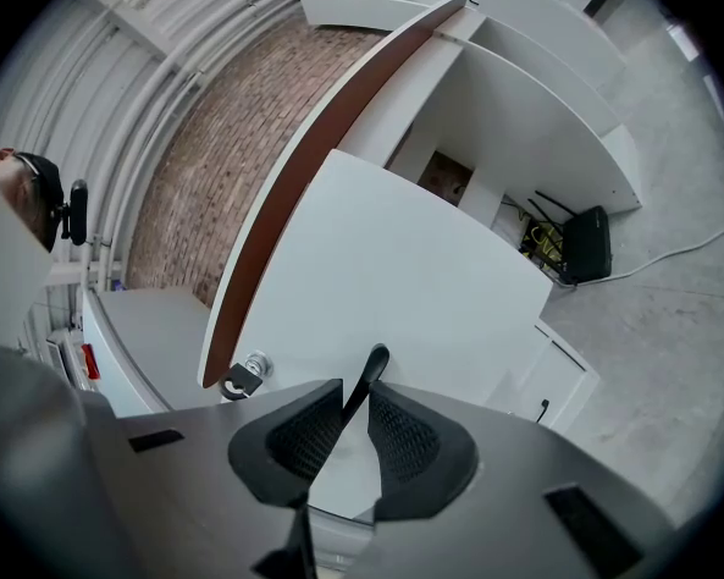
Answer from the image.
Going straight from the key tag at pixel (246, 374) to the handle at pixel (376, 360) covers 8.1 centimetres.
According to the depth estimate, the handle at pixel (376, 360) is 10.5 centimetres from the camera.
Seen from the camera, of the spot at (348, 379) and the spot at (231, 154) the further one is the spot at (231, 154).
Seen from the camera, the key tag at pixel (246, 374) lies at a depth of 9.5 centimetres.
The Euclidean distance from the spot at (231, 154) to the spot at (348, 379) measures 127.3 centimetres.
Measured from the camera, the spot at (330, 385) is 9.7 centimetres away.
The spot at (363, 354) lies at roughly 10.9 centimetres from the camera.
